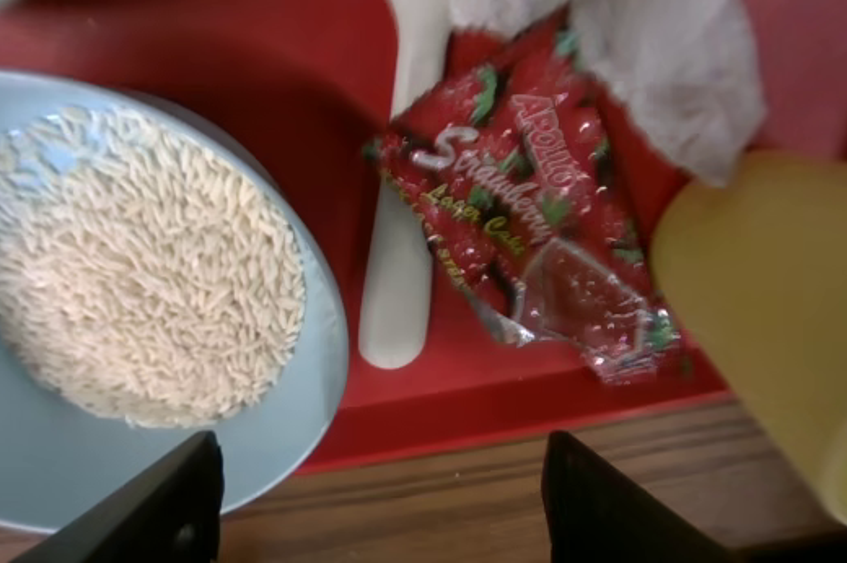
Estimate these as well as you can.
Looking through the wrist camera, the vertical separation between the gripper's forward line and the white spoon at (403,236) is 12 millimeters up.
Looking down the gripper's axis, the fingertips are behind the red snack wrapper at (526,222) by 71 millimeters.
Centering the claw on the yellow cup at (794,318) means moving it 91 millimeters to the right and 12 millimeters up.
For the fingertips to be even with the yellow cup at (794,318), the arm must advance 30 millimeters.
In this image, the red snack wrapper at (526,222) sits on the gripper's right.
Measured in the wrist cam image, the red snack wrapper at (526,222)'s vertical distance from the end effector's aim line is 19 millimeters up.
